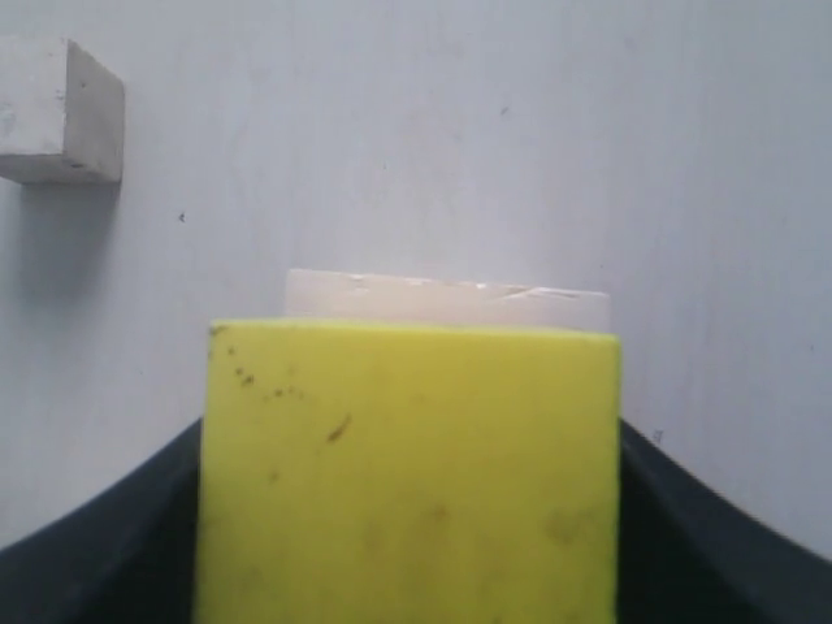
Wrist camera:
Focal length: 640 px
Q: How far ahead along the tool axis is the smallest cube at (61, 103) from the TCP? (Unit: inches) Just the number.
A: 4.4
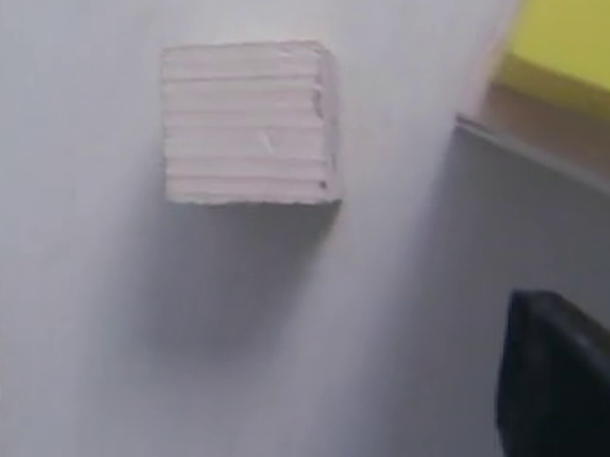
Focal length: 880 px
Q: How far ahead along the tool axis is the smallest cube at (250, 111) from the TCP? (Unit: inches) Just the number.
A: 5.7
